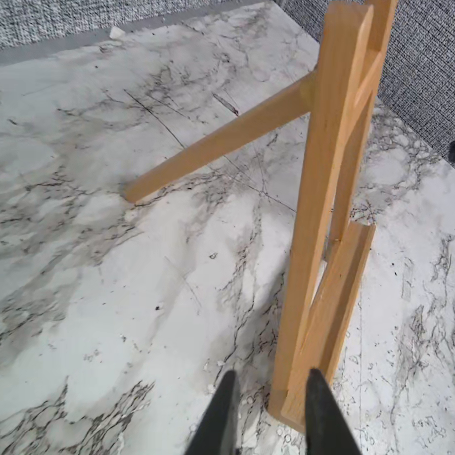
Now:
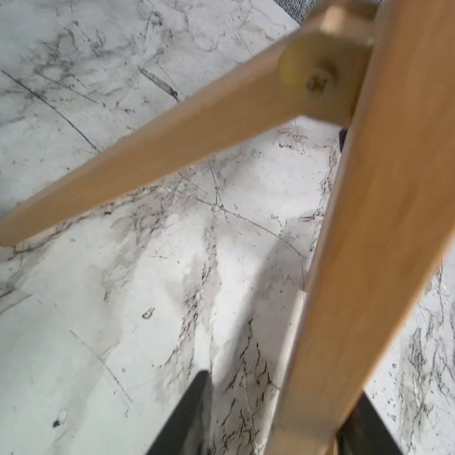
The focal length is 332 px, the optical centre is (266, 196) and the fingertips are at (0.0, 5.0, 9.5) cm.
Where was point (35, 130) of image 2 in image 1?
[146, 131]
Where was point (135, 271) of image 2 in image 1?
[206, 227]
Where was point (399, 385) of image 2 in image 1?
[399, 343]
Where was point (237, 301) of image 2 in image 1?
[274, 259]
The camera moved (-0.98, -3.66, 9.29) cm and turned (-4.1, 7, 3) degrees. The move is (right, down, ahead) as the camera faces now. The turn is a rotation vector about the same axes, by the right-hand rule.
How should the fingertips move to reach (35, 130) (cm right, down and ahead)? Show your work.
Match in image 1: (146, 131)
Lens distortion: small
Without the rotation = (146, 131) rotated by (4.1, -7, -3) degrees = (91, 110)
Disparity in x = 91 − 35 = 56 px
Pixels from centre = 91 − 266 = -175 px
Depth = (focal length × move right − pixels from centre × move ahead) ÷ disparity = (332 × (-0.98) − (-175) × 9.29) ÷ 56 = (-325.36 − (-1625.75)) ÷ 56 = 1300.39 ÷ 56 = 23.2 cm
Right of the camera ≈ -16.3 cm
Down from the camera ≈ -4.3 cm
Offset = (right, down, depth) − fingertips = (-16.3, -4.3, 23.2) − (0.0, 5.0, 9.5) = (-16.3, -9.3, 13.7) cm
Would closing now pinch that exact spot? no
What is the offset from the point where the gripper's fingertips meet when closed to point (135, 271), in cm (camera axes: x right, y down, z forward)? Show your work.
Match in image 1: (206, 227)
Lens distortion: small
Without the rotation = (206, 227) rotated by (4.1, -7, -3) degrees = (164, 208)
Disparity in y = 208 − 271 = -63 px
Pixels from centre = 208 − 196 = 12 px
Depth = (focal length × move down − pixels from centre × move ahead) ÷ disparity = (332 × (-3.66) − 12 × 9.29) ÷ (-63) = (-1215.12 − 111.48) ÷ (-63) = -1326.6 ÷ (-63) = 21.1 cm
Right of the camera ≈ -8.4 cm
Down from the camera ≈ 4.5 cm
Offset = (right, down, depth) − fingertips = (-8.4, 4.5, 21.1) − (0.0, 5.0, 9.5) = (-8.4, -0.5, 11.6) cm
Would closing now pinch that exact spot? no
